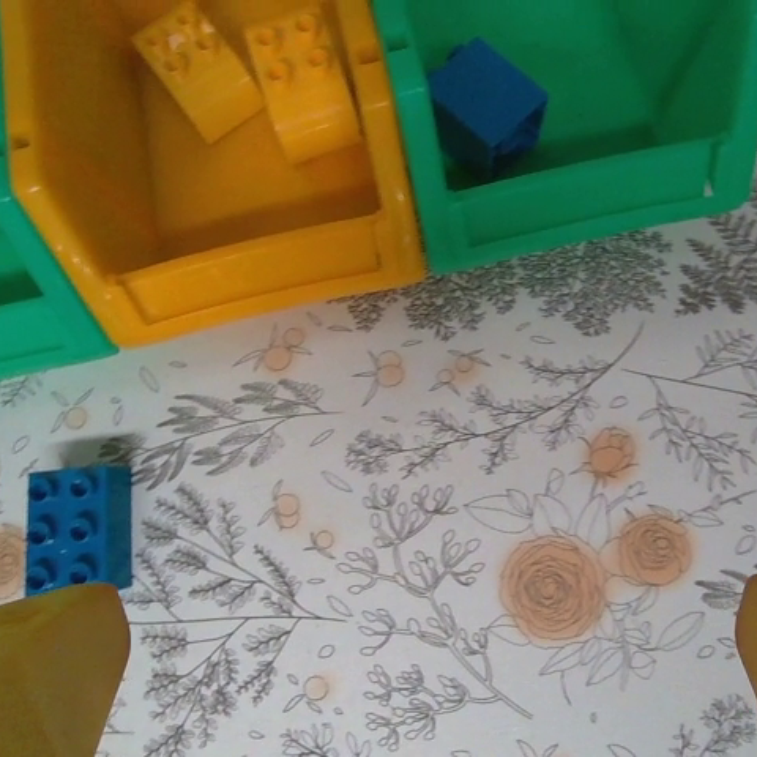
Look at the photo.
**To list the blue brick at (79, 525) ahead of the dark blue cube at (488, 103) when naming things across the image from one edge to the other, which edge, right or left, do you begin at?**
left

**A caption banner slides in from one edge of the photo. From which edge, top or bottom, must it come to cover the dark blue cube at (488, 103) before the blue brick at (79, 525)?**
top

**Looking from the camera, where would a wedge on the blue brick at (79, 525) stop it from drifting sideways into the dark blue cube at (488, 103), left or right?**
right

